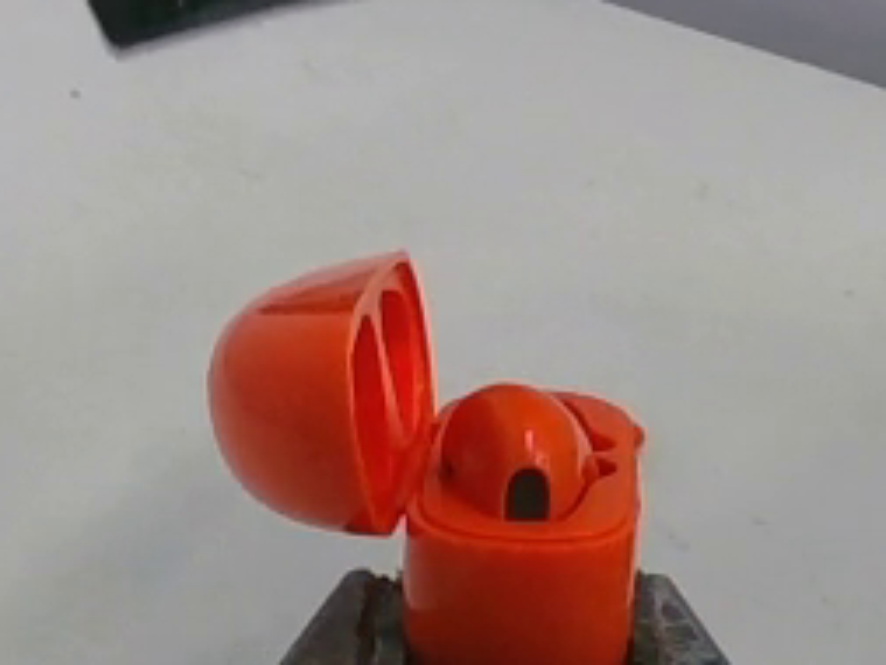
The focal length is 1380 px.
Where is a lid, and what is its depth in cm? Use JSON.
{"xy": [323, 376], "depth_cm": 11.6}
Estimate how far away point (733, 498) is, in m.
0.431
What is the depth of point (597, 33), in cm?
72.2
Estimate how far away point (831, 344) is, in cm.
51.1
